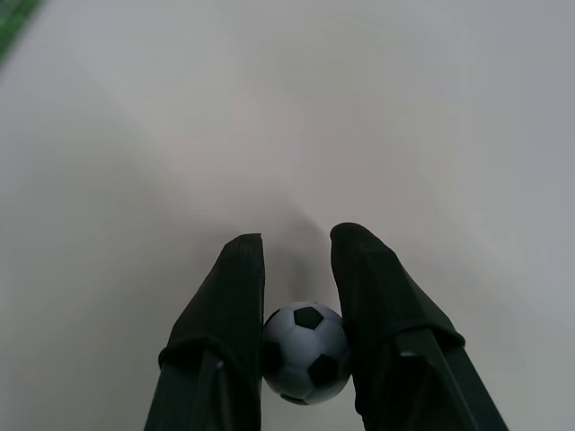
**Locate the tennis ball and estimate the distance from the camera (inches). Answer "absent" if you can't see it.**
absent

